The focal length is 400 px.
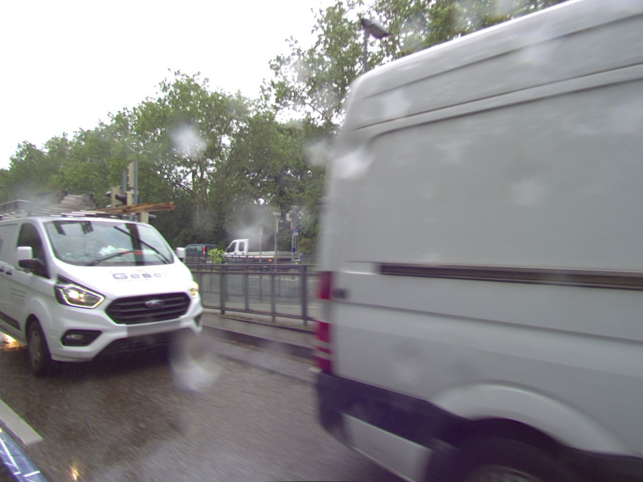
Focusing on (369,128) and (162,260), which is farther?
(162,260)

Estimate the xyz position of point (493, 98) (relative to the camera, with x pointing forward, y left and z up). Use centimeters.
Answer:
(183, -78, 63)

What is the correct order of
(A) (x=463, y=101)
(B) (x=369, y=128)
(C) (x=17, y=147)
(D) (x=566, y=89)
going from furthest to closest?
(C) (x=17, y=147)
(B) (x=369, y=128)
(A) (x=463, y=101)
(D) (x=566, y=89)

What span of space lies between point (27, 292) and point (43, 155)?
73134 millimetres

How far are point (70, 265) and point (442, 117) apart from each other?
14.7 ft

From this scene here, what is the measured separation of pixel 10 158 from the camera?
215 feet

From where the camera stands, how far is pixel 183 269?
5544 millimetres

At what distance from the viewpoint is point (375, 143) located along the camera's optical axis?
2183 mm

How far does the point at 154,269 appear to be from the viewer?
517 centimetres

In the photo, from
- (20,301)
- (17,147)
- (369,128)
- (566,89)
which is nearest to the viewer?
(566,89)

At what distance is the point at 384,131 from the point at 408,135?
126 mm

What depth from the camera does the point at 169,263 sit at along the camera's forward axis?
218 inches

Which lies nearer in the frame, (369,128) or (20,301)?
(369,128)

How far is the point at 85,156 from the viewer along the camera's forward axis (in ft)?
159

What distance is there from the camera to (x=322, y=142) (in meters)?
2.41

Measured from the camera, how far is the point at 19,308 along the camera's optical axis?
200 inches

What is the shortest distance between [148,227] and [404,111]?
17.2 feet

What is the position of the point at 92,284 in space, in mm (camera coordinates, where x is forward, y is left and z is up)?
(4474, 2569, -470)

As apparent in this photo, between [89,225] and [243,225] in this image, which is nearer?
[89,225]

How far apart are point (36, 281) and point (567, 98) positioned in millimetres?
5428

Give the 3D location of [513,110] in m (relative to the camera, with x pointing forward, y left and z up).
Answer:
(1.78, -0.85, 0.56)

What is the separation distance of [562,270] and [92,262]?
4.86m

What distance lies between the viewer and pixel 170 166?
153 ft
